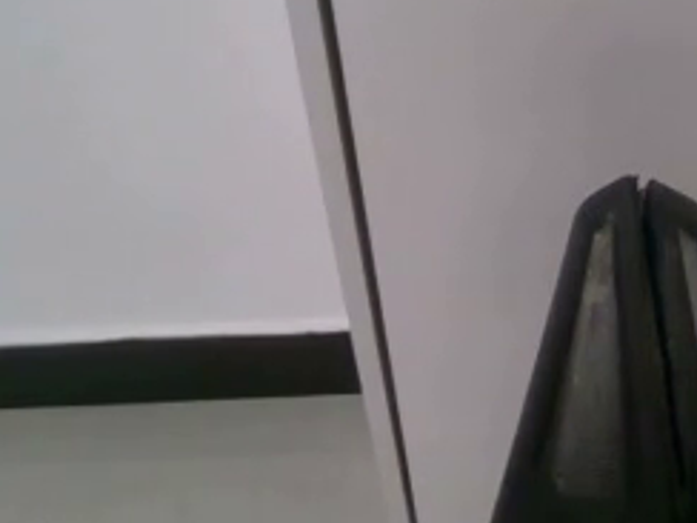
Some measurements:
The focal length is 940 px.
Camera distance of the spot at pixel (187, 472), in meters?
approximately 0.720 meters
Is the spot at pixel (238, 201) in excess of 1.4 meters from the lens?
no
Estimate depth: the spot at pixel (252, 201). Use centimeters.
approximately 63.8 centimeters
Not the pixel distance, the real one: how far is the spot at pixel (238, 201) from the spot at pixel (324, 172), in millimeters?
approximately 366 millimeters
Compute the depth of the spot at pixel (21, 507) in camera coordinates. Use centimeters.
approximately 72.6 centimeters
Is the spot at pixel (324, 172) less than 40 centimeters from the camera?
yes
